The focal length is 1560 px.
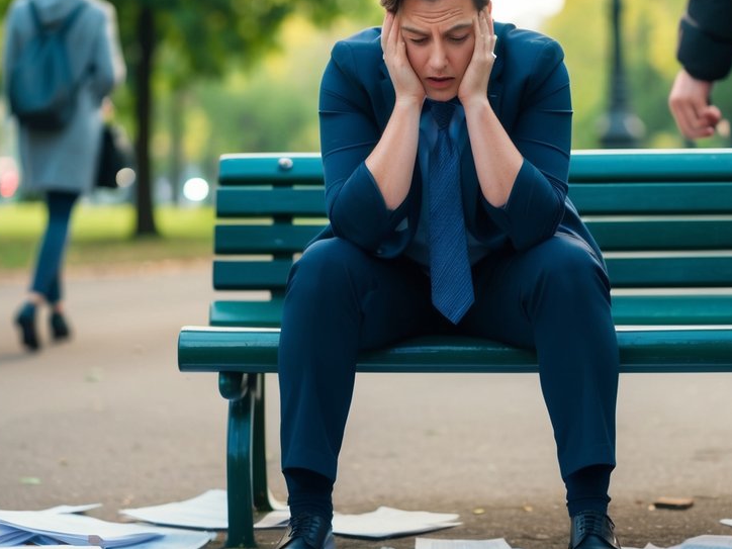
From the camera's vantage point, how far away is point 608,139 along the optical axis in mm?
16718

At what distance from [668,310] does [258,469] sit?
4.21 feet

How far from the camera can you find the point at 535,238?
3.76 m

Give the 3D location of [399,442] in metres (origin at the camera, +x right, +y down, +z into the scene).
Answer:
(0.13, 0.65, 6.03)

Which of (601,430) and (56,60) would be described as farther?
(56,60)

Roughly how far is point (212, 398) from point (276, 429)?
0.78 meters

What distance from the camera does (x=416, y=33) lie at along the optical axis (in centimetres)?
378

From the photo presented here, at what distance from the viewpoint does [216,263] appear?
4.75 metres

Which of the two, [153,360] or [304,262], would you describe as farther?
[153,360]

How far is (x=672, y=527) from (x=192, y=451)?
2.10 metres

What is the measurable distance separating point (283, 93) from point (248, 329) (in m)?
66.8

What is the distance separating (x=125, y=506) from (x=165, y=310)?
7045 mm

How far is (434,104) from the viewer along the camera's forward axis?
3.94 m

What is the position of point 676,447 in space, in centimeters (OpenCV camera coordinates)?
(116, 64, 580)

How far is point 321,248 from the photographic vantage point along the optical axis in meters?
3.77

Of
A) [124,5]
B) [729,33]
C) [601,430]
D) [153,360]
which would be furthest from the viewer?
[124,5]

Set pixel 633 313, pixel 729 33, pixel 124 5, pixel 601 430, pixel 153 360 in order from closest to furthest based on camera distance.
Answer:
pixel 729 33
pixel 601 430
pixel 633 313
pixel 153 360
pixel 124 5

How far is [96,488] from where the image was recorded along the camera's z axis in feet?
16.7

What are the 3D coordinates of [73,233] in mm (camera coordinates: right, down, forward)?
(-5091, -723, 27346)

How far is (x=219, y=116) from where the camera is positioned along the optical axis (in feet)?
221

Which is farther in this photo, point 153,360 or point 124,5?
point 124,5

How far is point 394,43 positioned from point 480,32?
211mm

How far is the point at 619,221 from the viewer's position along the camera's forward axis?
4.61 m
